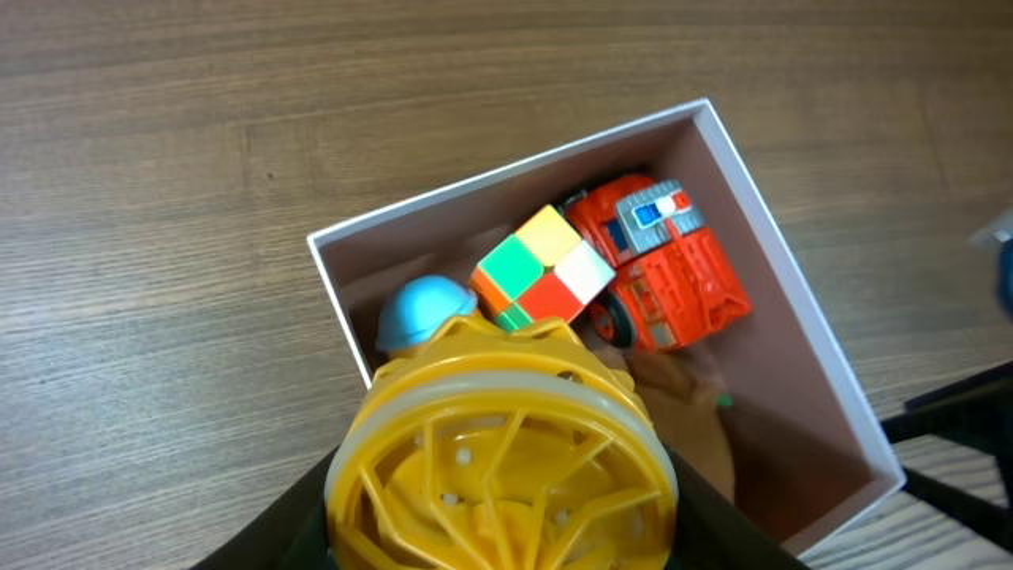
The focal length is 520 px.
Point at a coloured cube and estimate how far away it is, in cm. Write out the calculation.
Location: (543, 274)
Opposite edges: (502, 242), (575, 316)
Apparent size = sqrt((575 - 502)^2 + (316 - 242)^2) = 104 px
Actual size: about 4.6 cm
Depth = focal length * actual size / apparent size = 520 * 4.6 / 104 = 23.0 cm
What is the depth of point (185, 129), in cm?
28.2
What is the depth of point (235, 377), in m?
0.260
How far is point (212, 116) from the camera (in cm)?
28.6
